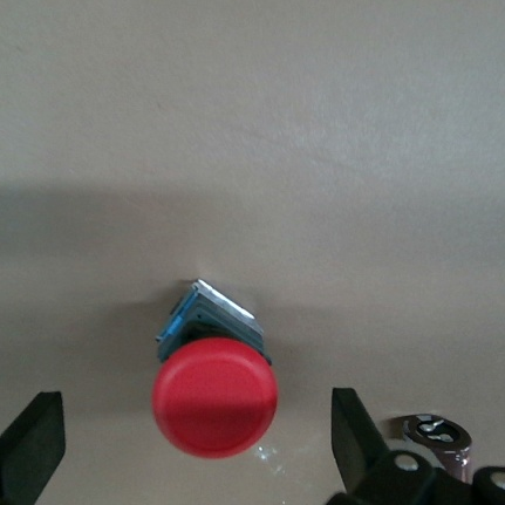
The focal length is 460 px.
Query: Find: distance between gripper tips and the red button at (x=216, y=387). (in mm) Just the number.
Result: 33
